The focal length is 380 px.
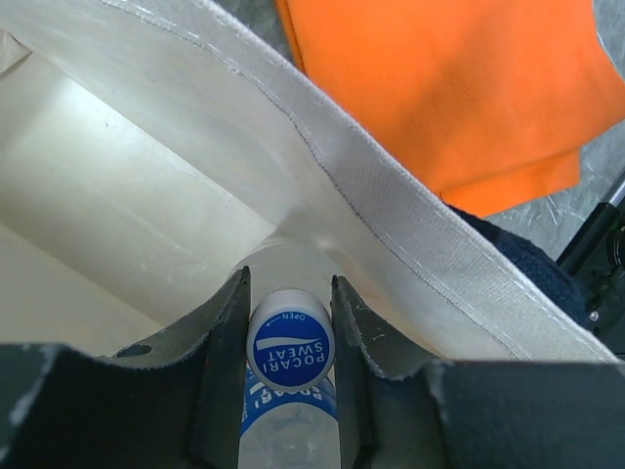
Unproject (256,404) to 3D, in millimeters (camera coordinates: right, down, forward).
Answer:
(-26, 79, 180)

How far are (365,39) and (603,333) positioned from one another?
0.363 m

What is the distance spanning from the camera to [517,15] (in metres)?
0.316

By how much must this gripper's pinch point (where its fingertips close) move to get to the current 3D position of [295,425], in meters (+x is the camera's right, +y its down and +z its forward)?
(-0.001, 0.066, 0.019)

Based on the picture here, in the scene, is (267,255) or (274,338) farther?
(267,255)

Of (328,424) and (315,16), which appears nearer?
(328,424)

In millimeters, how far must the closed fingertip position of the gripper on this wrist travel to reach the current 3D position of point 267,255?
172

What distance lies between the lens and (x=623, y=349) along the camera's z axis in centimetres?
38.7

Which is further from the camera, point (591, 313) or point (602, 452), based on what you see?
point (591, 313)

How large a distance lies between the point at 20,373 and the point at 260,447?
0.506ft

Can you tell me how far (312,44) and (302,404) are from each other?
0.801 ft

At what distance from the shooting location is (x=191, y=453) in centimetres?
7.2

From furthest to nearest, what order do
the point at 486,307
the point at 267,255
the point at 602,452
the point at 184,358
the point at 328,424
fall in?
the point at 267,255 → the point at 328,424 → the point at 486,307 → the point at 184,358 → the point at 602,452

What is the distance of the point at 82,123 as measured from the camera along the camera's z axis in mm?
294

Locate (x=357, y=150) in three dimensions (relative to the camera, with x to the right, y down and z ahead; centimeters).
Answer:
(1.0, -1.9, 8.5)

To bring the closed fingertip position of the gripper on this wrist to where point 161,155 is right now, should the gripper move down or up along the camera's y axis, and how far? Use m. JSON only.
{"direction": "up", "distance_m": 0.083}

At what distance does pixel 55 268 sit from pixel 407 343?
0.294 metres

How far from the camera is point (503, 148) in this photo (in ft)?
1.052

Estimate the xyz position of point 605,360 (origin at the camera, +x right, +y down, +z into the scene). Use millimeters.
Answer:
(78, 33, 100)

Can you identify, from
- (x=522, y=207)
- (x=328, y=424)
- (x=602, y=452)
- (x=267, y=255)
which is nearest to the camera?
(x=602, y=452)

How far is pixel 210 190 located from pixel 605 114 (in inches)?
13.73

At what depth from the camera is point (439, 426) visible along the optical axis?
4.0 cm

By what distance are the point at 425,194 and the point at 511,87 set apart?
0.298 meters

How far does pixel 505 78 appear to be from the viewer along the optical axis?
31.5 cm

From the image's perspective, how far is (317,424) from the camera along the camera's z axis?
171mm

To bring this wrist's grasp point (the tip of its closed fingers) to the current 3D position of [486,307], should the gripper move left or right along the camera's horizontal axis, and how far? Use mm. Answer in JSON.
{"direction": "right", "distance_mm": 55}

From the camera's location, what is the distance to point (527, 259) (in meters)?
0.092
